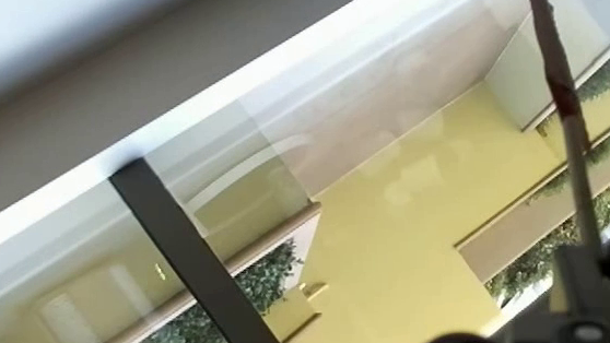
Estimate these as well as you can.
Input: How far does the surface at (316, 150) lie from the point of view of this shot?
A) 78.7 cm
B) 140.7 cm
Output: B
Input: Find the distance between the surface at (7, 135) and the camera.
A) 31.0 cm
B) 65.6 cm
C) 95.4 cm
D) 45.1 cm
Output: C
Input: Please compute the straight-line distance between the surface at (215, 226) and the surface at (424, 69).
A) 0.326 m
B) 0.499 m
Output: B
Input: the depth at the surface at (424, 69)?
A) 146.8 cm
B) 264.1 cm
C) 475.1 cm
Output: A
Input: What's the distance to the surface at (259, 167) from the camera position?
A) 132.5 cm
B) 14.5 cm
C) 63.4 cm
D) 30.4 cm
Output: A
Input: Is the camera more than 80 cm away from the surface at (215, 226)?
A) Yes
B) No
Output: A
